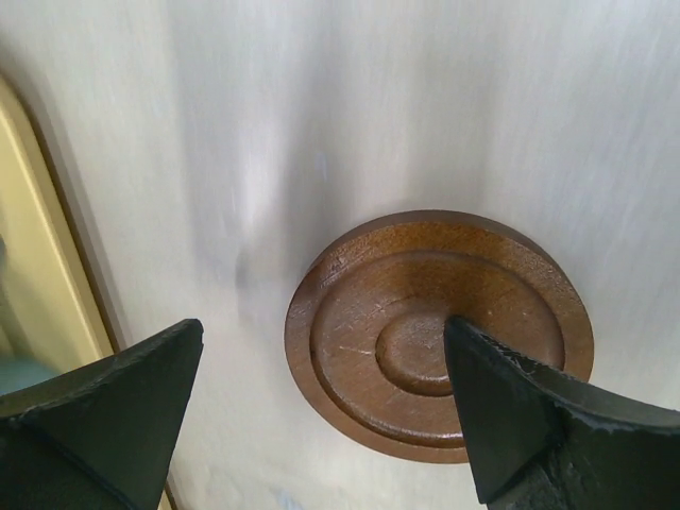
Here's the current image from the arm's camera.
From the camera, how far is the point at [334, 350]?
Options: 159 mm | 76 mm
159 mm
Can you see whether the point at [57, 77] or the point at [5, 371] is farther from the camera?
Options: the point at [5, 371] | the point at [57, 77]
the point at [5, 371]
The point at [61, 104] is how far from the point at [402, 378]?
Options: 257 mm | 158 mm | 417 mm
158 mm
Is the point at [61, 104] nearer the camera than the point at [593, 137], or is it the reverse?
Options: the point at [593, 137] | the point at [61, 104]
the point at [593, 137]
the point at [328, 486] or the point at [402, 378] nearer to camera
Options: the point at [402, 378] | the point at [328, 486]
the point at [402, 378]
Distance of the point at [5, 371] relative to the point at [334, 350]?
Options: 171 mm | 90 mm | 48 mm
171 mm
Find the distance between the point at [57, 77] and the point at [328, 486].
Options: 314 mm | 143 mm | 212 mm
212 mm
